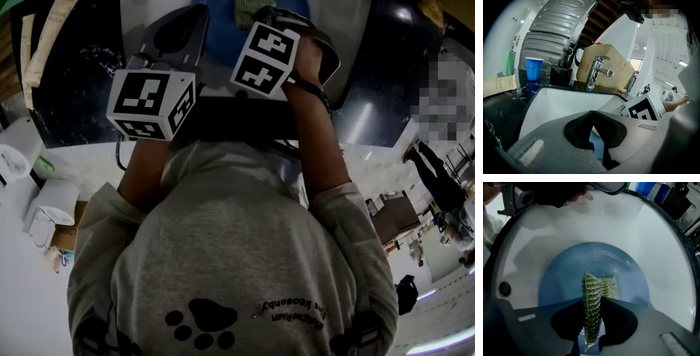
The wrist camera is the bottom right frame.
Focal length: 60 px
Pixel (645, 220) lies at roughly 12 centimetres from the camera.
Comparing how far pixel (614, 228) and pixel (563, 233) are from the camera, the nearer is pixel (563, 233).
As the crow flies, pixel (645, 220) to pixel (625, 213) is 7 centimetres.
